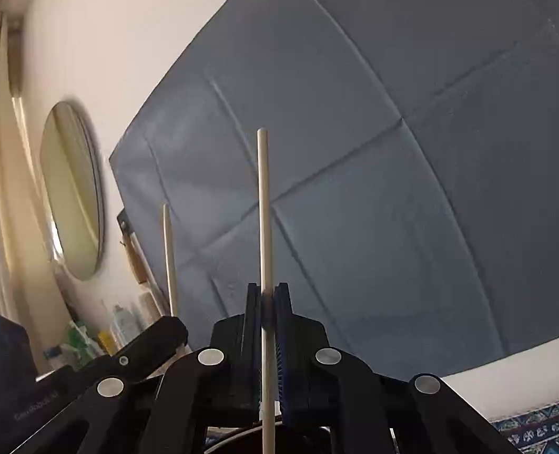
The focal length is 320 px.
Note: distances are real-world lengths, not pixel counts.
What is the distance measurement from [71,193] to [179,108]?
0.588 meters

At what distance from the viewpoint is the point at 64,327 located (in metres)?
0.956

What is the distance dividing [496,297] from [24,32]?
209.2cm

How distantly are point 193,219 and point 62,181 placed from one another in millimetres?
671

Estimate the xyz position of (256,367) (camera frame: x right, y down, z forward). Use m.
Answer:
(-0.006, 0.037, 0.080)

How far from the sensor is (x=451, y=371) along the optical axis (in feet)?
1.106

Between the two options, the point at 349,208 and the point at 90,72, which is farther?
the point at 90,72

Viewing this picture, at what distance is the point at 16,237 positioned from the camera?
92.6 cm

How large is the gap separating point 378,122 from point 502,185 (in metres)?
0.151

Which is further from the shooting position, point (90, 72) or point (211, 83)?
point (90, 72)

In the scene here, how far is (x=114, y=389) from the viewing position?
2.50 inches

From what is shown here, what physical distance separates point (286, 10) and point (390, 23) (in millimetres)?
144

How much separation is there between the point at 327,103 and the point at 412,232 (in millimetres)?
177

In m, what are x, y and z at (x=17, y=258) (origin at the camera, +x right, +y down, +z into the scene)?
(-0.964, 0.128, 0.902)

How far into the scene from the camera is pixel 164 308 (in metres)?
0.658

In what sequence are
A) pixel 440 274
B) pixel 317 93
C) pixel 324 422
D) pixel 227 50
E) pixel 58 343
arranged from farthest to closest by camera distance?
1. pixel 58 343
2. pixel 227 50
3. pixel 317 93
4. pixel 440 274
5. pixel 324 422

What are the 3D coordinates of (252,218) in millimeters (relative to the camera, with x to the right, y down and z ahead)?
(-39, -12, 463)

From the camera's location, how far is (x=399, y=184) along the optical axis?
0.332m

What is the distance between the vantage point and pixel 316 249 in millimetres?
412

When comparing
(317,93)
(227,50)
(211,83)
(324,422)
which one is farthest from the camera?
(211,83)

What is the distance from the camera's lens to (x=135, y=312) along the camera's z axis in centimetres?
75.6

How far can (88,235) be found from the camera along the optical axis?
81.5cm

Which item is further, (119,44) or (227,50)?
(119,44)
